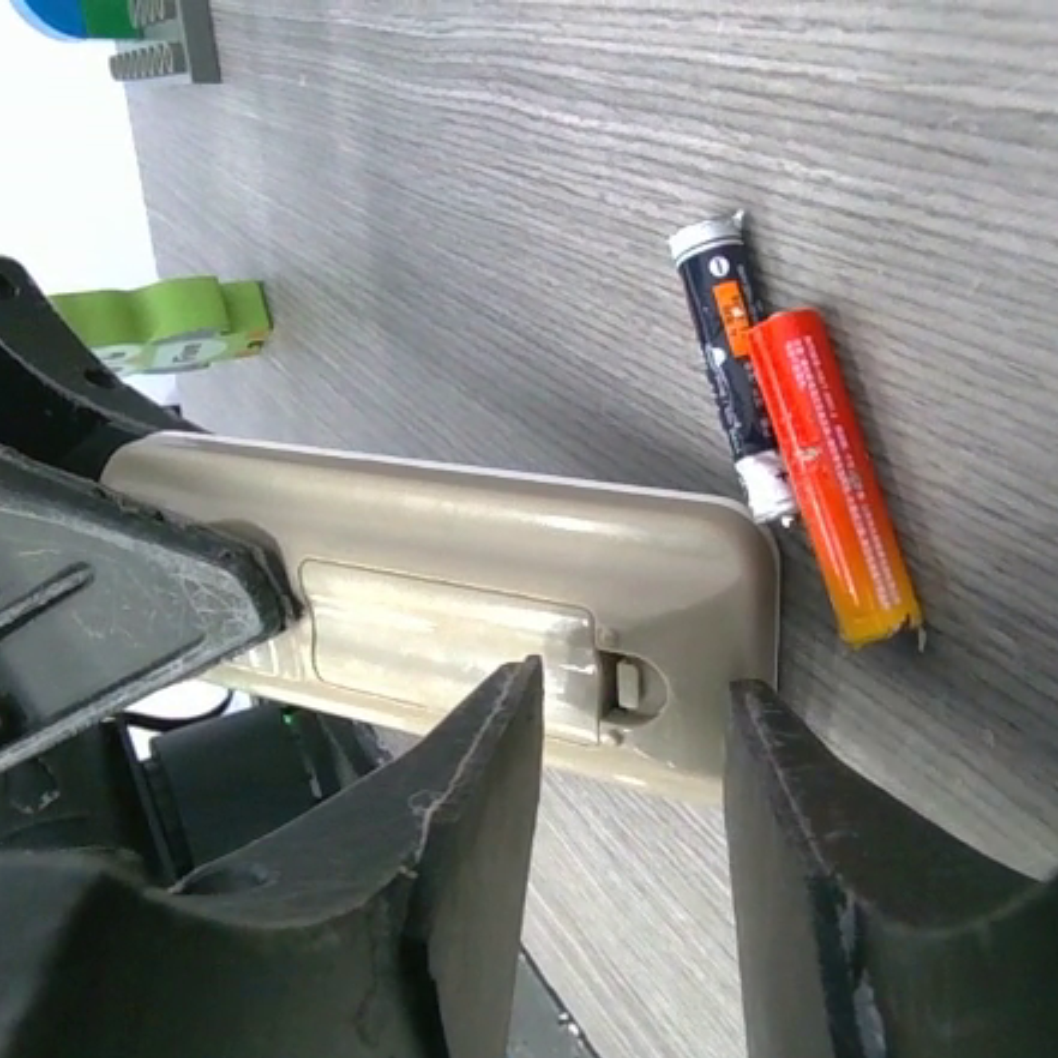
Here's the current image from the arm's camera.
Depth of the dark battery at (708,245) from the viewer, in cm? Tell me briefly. From the viewpoint of this photo, the dark battery at (708,245) is 14 cm away.
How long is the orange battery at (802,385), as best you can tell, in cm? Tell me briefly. The object referred to as the orange battery at (802,385) is roughly 4 cm long.
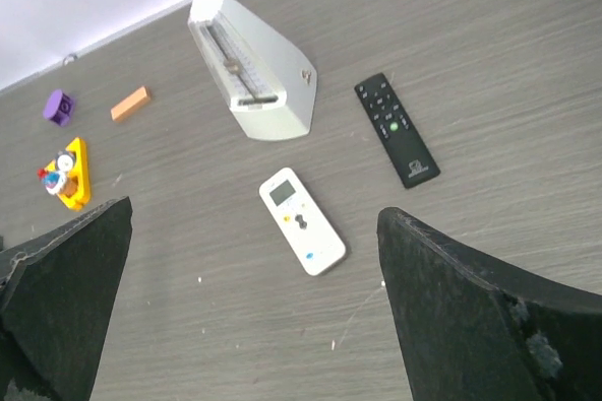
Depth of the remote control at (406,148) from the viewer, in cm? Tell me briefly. From the viewpoint of this photo, the remote control at (406,148) is 48 cm away.
